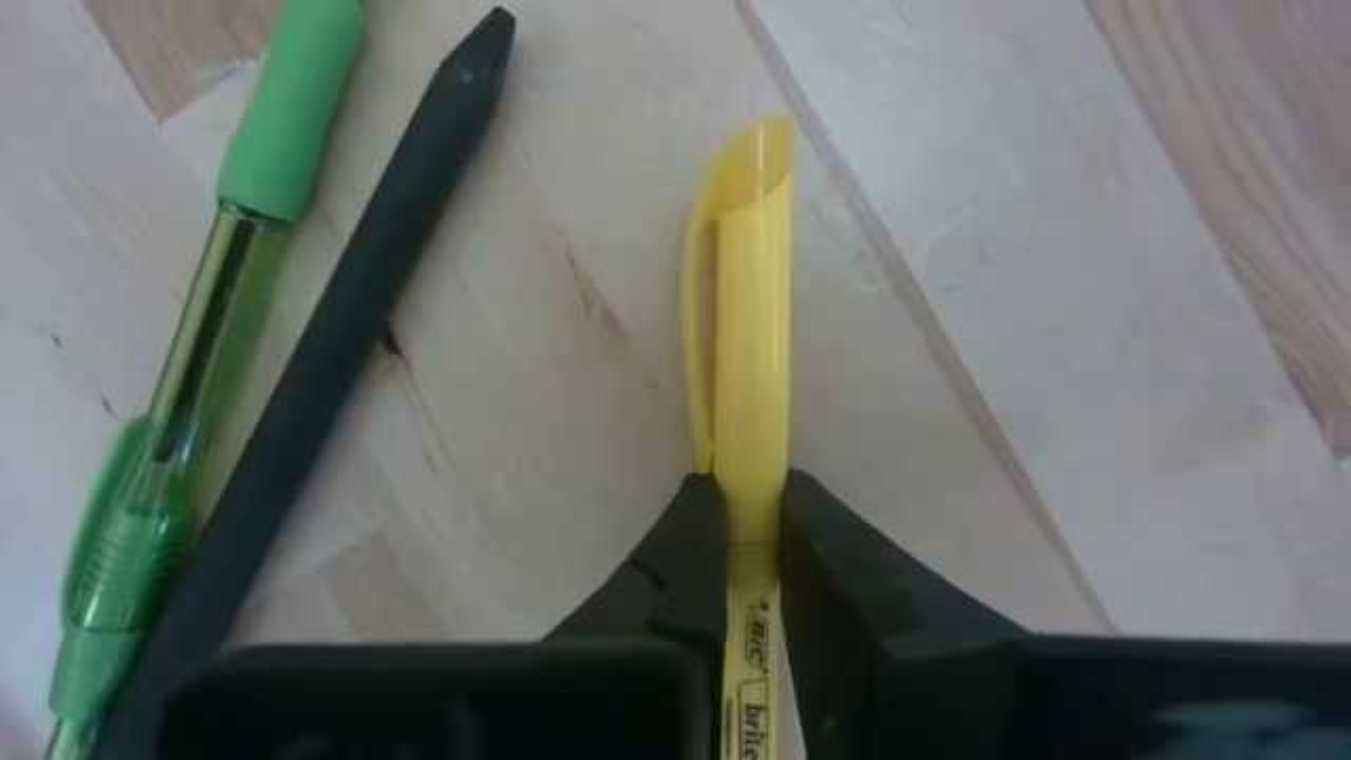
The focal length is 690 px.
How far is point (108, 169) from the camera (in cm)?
9.9
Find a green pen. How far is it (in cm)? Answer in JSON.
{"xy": [134, 541], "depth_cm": 9.7}
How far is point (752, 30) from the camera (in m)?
0.098
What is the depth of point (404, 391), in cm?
9.9
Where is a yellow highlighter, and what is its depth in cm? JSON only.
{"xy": [739, 231], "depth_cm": 9.1}
